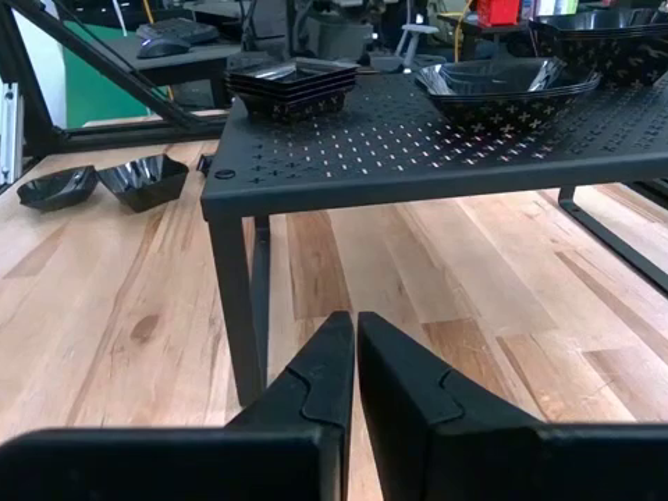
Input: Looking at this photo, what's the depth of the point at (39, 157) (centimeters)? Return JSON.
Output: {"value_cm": 69.0}
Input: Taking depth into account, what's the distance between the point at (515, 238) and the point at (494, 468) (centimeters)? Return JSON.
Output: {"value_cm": 40.2}
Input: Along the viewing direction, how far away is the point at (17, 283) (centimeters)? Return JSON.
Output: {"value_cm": 38.9}
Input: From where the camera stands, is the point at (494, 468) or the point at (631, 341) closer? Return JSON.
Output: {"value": "point at (494, 468)"}
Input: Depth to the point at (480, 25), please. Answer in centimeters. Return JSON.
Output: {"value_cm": 254.0}
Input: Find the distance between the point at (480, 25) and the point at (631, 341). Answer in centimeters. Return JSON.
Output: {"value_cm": 266.6}
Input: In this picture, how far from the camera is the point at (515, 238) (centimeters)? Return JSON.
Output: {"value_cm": 41.5}
